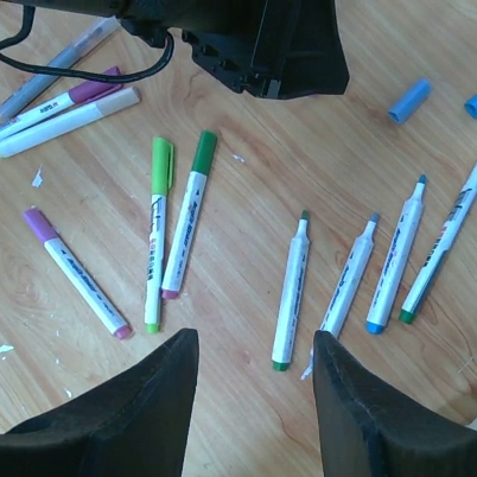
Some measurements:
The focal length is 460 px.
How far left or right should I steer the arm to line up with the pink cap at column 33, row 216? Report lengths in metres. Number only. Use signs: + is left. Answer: +0.175
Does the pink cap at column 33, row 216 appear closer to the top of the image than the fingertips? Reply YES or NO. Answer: YES
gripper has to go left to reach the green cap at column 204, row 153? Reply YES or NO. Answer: YES
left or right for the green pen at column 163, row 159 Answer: left
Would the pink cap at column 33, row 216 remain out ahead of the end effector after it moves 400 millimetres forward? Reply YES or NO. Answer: NO
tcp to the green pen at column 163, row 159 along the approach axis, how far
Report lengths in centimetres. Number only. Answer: 20.1
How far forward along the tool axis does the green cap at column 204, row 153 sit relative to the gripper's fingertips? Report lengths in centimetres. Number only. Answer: 20.0
